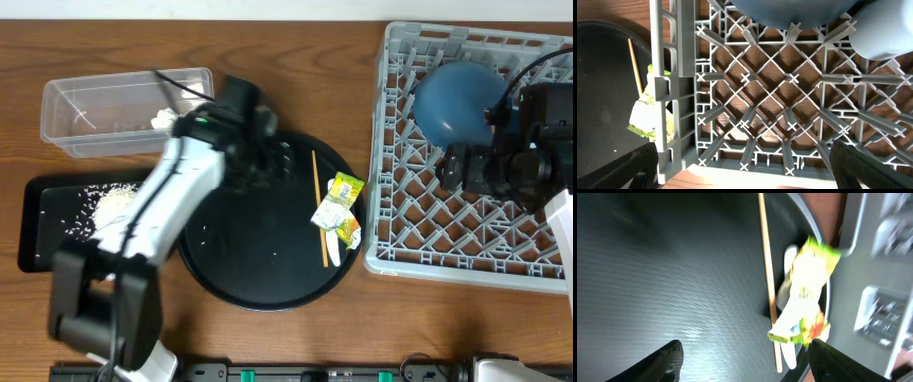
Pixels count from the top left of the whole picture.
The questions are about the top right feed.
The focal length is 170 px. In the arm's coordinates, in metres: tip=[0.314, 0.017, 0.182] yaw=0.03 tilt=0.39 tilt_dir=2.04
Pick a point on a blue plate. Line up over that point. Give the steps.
Blue plate: at (797, 10)
Where the gripper would land: (763, 105)
Error right in the picture ≈ 0.039 m
Error up in the picture ≈ 0.116 m
Picture right, in the arm's axes = (cos(yaw), sin(yaw)) = (cos(0.03), sin(0.03)) = (1.000, 0.030)
Picture up, in the arm's axes = (-sin(yaw), cos(yaw)) = (-0.030, 1.000)
Move = error right × picture right + error up × picture up = 0.039 × (1.000, 0.030) + 0.116 × (-0.030, 1.000) = (0.036, 0.117) m
Target = tip + move = (0.314, 0.017) + (0.036, 0.117) = (0.350, 0.134) m
Distance to move = √(0.036² + 0.117²) = 0.122 m
Lined up already (within 0.02 m)? 0.122 ≥ 0.02, so no
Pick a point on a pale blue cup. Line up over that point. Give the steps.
Pale blue cup: at (881, 36)
Where the gripper would land: (763, 105)
Error right in the picture ≈ 0.127 m
Error up in the picture ≈ 0.089 m
Picture right, in the arm's axes = (cos(yaw), sin(yaw)) = (cos(0.03), sin(0.03)) = (1.000, 0.030)
Picture up, in the arm's axes = (-sin(yaw), cos(yaw)) = (-0.030, 1.000)
Move = error right × picture right + error up × picture up = 0.127 × (1.000, 0.030) + 0.089 × (-0.030, 1.000) = (0.124, 0.093) m
Target = tip + move = (0.314, 0.017) + (0.124, 0.093) = (0.438, 0.110) m
Distance to move = √(0.124² + 0.093²) = 0.155 m
Lined up already (within 0.02 m)? 0.155 ≥ 0.02, so no
